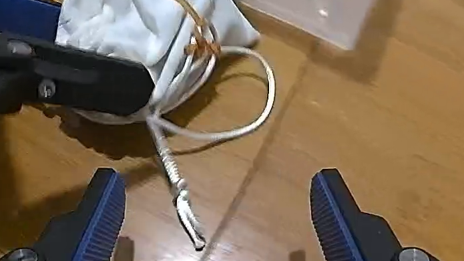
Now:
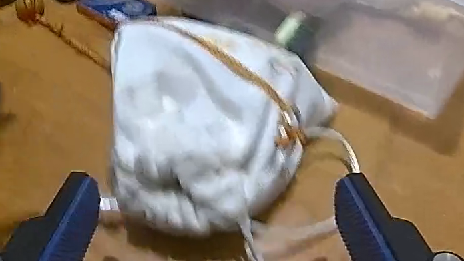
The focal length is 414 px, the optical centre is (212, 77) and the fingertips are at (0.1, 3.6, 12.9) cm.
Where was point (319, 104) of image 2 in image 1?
[237, 27]
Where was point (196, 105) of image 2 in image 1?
[129, 18]
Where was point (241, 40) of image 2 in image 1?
out of view
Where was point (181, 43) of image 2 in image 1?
out of view
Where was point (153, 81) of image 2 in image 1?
out of view
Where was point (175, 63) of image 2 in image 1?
out of view
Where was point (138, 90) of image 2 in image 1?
out of view
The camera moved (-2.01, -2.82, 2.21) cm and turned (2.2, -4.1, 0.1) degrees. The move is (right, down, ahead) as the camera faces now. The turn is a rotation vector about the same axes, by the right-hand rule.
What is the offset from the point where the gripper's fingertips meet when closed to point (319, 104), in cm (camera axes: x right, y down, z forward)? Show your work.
Match in image 1: (237, 27)
Lens distortion: small
Corrected for the turn = (237, 27) rotated by (-2.2, 4.1, -0.1) degrees = (267, 43)
Parallax in y = 43 - 104 = -61 px
Pixels from centre = 43 - 77 = -34 px
Depth = (focal length * move down - pixels from centre * move ahead) / parallax = (414 * (-2.82) - (-34) * 2.21) / (-61) = (-1167.48 - (-75.14)) / (-61) = -1092.34 / (-61) = 17.9 cm
Right of the camera = (x - centre x) * depth / focal length = (319 - 212) * 17.9 / 414 = 4.6 cm
Down from the camera = (y - centre y) * depth / focal length = (104 - 77) * 17.9 / 414 = 1.2 cm
From the fingertips = (right, down, depth) - fingertips = (4.6, 1.2, 17.9) - (0.1, 3.6, 12.9) = (4.5, -2.4, 5.0) cm
If I closed now, would that point be between the fingertips? no
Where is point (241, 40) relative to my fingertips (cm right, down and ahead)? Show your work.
Match in image 1: out of view, so can't triangulate
Estimated depth ~ 16.3 cm
Right of the camera = (x - centre x) * depth / focal length = (241 - 212) * 16.3 / 414 = 1.1 cm
Down from the camera = (y - centre y) * depth / focal length = (40 - 77) * 16.3 / 414 = -1.5 cm
From the fingertips = (right, down, depth) - fingertips = (1.1, -1.5, 16.3) - (0.1, 3.6, 12.9) = (1.0, -5.1, 3.4) cm
If I closed now, would that point be between the fingertips? no
